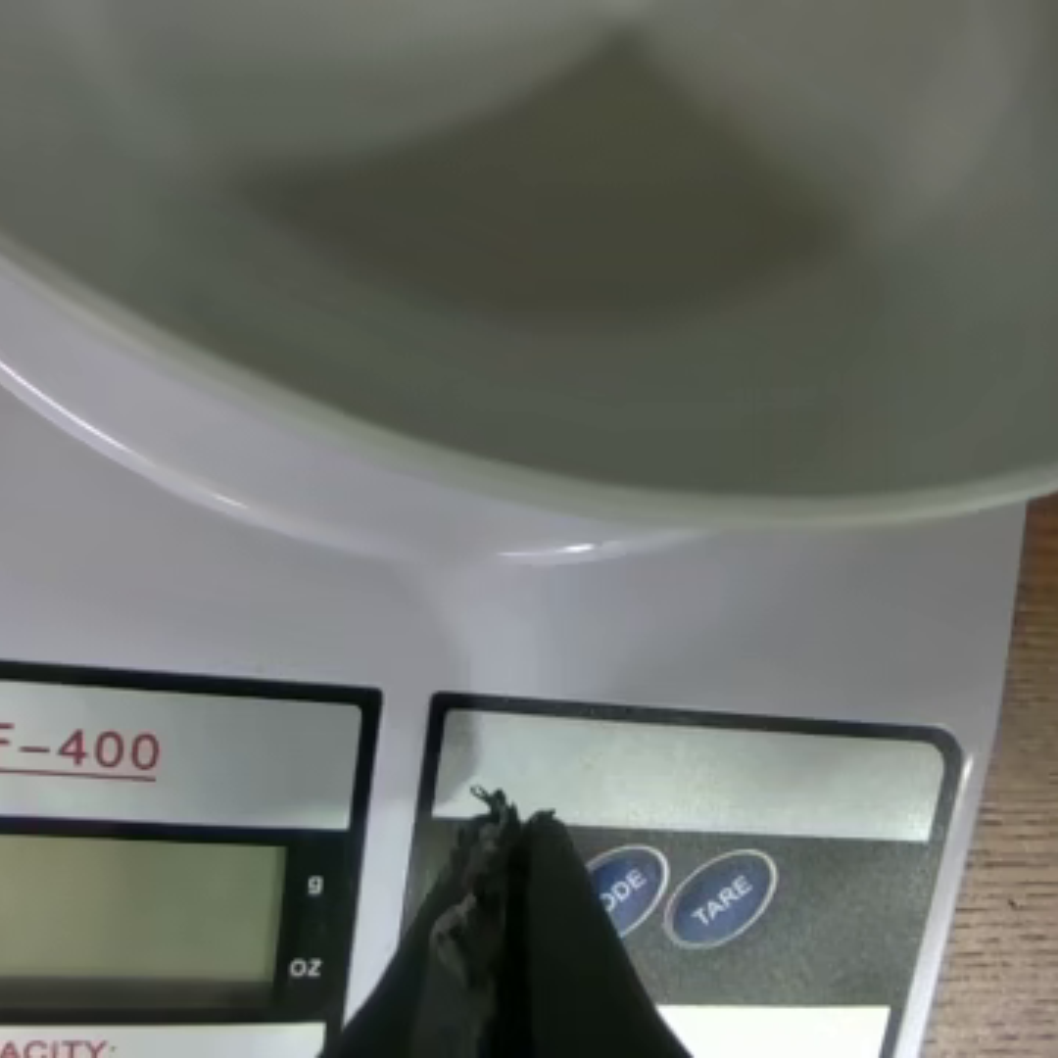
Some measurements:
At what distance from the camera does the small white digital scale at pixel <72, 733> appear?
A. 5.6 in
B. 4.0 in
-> B.
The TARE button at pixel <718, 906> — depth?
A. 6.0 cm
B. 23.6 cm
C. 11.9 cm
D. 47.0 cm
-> C.
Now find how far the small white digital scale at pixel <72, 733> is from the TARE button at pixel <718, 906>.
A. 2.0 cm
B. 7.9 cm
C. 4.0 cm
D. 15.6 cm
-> B.
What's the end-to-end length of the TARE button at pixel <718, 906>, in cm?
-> 1.5 cm
